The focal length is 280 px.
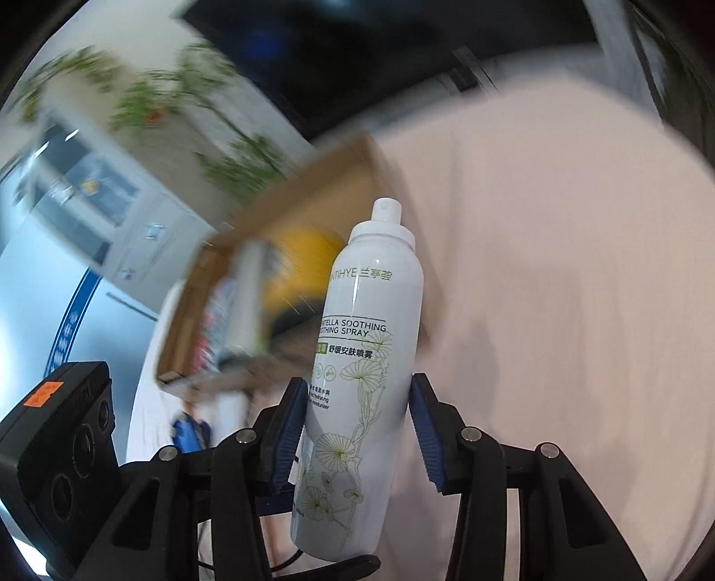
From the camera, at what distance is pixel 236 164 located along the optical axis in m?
1.059

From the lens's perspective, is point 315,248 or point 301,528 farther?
point 315,248

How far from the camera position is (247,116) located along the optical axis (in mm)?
911

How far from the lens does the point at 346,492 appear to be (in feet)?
0.297

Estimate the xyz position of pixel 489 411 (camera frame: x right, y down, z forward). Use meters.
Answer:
(0.116, 0.091, 0.204)

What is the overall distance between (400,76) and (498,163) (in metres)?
0.537

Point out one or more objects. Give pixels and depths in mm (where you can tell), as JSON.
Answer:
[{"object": "bench", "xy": [559, 268], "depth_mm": 221}, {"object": "spray can", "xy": [362, 380], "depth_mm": 100}, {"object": "cardboard box", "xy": [286, 277]}]

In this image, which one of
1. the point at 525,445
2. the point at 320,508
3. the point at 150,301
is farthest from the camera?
the point at 150,301

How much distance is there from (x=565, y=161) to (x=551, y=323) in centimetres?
26.0

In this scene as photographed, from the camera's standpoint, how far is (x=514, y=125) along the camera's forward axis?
34.9 centimetres

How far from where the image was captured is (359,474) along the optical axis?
93 millimetres

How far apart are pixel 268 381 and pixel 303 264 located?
165 mm

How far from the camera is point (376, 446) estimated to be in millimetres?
97

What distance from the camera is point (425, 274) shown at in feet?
1.020

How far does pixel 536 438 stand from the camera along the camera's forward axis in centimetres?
16.8

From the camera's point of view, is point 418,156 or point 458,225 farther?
point 418,156

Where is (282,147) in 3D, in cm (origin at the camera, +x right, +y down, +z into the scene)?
(-32.1, -70.8, 105.1)

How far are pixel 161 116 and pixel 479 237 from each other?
4.177 ft
